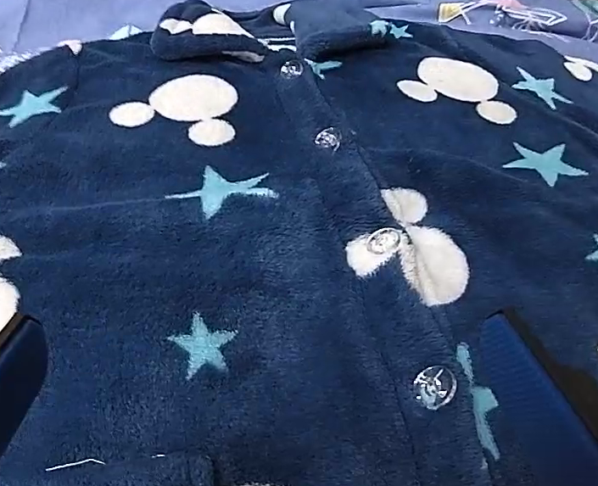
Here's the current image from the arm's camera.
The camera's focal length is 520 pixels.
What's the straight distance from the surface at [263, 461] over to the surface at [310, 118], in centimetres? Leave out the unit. 21.2
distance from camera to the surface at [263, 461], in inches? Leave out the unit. 6.6
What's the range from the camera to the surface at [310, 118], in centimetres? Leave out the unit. 31.3
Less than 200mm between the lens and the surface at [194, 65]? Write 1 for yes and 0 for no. 0
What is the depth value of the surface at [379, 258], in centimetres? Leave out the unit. 23.5
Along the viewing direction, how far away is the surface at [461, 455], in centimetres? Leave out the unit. 16.7
